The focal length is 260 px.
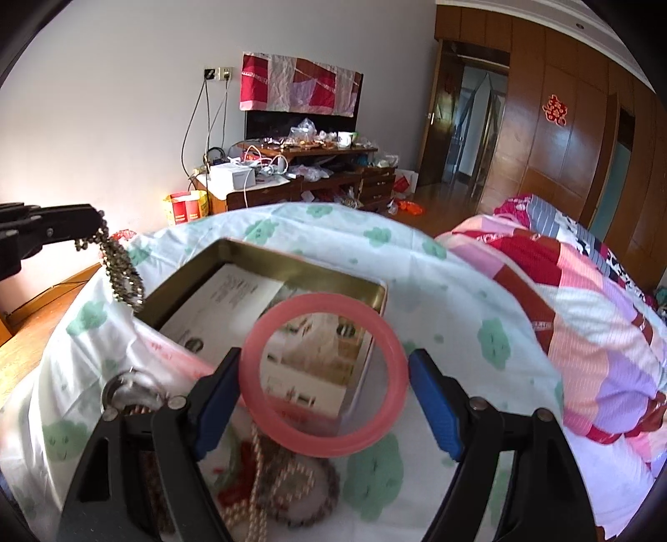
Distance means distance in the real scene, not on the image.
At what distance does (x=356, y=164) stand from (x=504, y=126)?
1.994 metres

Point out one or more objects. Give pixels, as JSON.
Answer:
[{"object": "open pink tin", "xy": [267, 300]}, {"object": "silver bangle", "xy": [129, 390]}]

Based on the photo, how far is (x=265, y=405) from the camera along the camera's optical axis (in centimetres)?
9.6

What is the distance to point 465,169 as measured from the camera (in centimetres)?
394.3

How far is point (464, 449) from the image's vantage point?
56mm

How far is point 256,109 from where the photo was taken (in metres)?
1.132

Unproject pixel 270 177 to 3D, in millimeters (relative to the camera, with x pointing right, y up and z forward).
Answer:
(-284, 550, 1219)

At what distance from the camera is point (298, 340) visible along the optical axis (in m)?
0.238

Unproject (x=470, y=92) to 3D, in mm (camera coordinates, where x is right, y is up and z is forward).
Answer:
(2297, 3032, 2682)

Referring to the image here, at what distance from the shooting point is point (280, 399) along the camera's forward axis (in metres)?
0.144

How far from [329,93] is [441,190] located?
246.7 centimetres

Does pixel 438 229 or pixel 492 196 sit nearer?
pixel 438 229

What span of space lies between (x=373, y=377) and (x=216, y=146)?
155.7cm

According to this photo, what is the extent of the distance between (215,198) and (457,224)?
219.7cm

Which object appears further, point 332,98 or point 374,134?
point 374,134

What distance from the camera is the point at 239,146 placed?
135.0cm

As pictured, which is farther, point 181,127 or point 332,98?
point 332,98

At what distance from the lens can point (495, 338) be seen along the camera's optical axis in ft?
0.823
